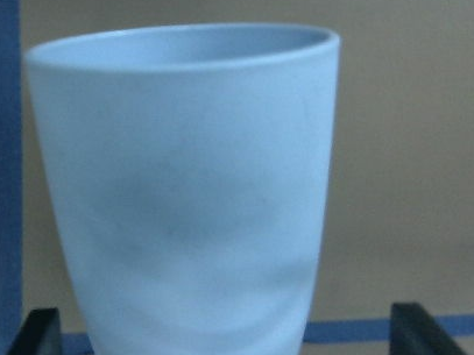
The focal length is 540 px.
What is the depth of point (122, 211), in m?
0.131
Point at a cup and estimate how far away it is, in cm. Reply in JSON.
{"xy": [185, 134], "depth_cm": 12.5}
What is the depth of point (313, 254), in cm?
16.2
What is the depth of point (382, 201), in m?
0.201
